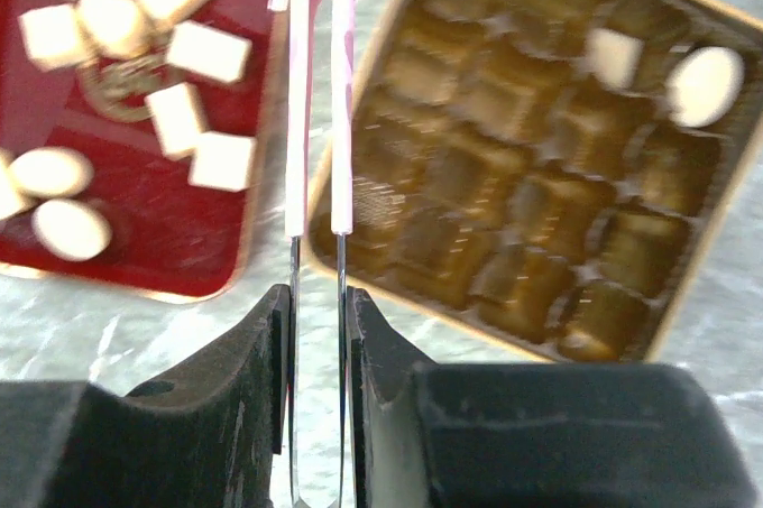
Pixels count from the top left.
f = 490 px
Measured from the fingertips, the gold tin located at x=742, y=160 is 212 millimeters away.
